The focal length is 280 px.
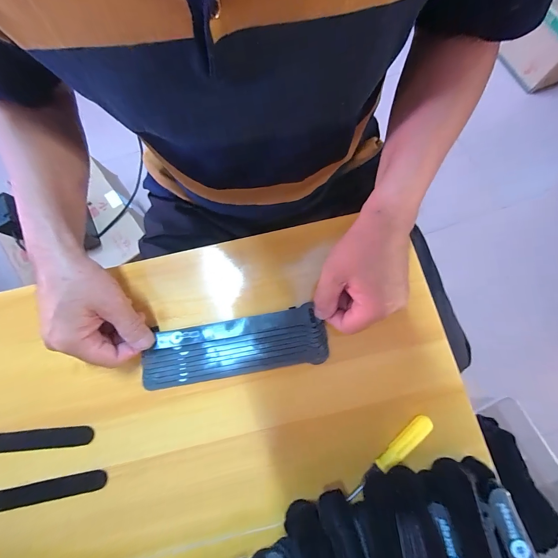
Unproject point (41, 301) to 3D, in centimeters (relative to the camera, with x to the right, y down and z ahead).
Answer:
(-21.6, 2.0, 25.2)

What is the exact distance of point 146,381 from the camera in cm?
29.6

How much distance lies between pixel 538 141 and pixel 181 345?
166.0 cm

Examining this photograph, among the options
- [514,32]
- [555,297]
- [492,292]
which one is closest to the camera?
[514,32]

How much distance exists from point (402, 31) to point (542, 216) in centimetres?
141.9

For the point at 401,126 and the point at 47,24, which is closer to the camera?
the point at 47,24

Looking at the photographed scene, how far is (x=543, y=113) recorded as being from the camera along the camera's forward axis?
120.0 cm

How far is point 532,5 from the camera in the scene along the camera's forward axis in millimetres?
228

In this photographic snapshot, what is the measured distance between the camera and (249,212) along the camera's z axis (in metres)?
0.43

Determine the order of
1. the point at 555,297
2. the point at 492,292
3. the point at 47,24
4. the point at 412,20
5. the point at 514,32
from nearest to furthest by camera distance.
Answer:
the point at 47,24, the point at 412,20, the point at 514,32, the point at 555,297, the point at 492,292

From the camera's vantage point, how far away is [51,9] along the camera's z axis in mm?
172

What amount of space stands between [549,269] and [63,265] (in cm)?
153.3

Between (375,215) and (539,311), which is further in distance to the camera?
(539,311)

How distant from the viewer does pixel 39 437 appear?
0.36 m

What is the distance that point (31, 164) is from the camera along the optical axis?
273 mm

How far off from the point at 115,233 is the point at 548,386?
141.9cm

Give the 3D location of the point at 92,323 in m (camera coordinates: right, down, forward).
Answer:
(-0.173, 0.041, 0.258)

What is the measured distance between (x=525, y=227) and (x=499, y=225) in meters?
0.09

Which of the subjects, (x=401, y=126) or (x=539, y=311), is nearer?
(x=401, y=126)

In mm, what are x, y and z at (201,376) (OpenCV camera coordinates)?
(-85, 106, 304)

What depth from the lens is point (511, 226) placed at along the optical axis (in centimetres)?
125.5

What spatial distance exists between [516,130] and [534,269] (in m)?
0.62

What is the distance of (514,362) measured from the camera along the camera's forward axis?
3.553 ft
